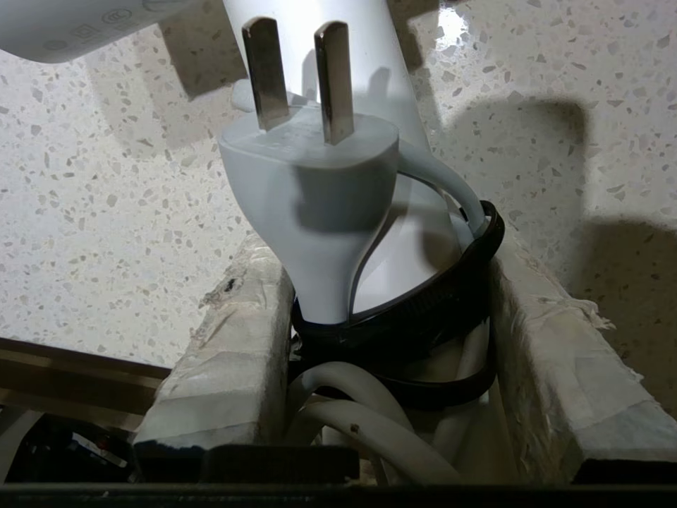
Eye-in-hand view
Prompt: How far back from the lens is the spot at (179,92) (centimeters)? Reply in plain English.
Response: About 19.3 cm.

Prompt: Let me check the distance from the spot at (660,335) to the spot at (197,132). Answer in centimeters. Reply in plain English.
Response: I'd say 20.6 cm.

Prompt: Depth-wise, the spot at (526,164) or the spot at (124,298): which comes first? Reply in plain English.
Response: That would be the spot at (526,164).

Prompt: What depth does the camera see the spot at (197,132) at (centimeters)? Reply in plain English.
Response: Estimated at 19.3 cm.

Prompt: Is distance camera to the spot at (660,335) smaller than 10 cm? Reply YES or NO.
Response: NO

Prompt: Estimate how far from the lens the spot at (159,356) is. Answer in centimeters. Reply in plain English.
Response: Approximately 20.9 cm.

